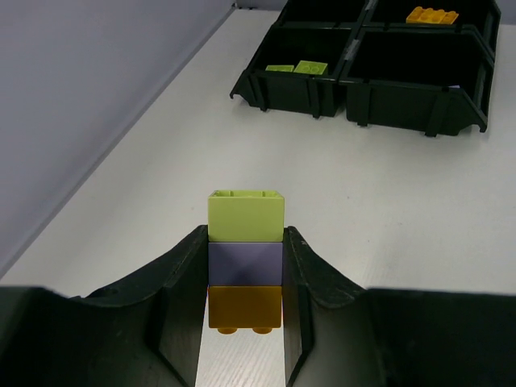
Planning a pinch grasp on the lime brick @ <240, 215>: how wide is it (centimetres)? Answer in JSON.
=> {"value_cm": 3.0}
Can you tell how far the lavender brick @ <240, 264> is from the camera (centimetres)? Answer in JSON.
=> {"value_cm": 12.8}
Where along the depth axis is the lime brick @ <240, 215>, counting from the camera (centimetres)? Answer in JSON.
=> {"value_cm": 12.6}
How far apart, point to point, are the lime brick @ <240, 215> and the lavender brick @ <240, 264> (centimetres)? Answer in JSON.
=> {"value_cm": 2.0}
